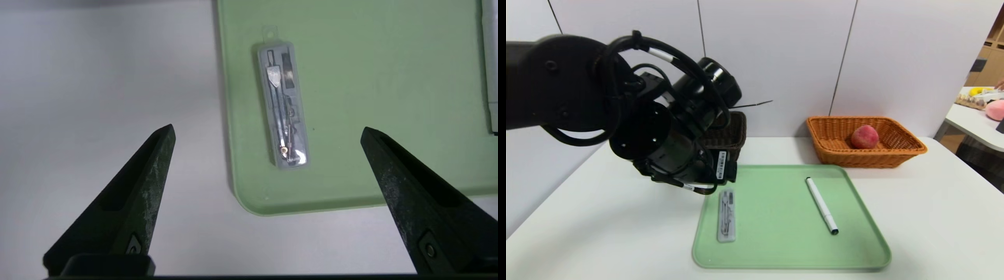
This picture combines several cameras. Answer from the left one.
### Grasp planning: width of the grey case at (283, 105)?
It's about 36mm across.

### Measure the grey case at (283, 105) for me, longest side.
I'd say 124mm.

